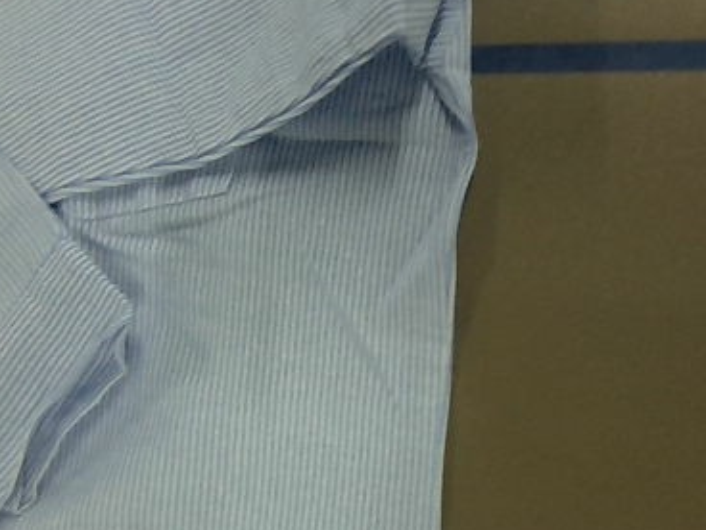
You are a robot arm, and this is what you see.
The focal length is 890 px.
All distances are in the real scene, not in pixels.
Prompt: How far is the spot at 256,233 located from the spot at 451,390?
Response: 86 millimetres

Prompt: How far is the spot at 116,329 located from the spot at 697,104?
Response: 206 millimetres

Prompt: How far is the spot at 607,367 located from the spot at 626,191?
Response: 57 millimetres

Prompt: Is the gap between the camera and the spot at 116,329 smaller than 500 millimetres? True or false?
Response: True

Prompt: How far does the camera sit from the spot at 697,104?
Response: 281 millimetres

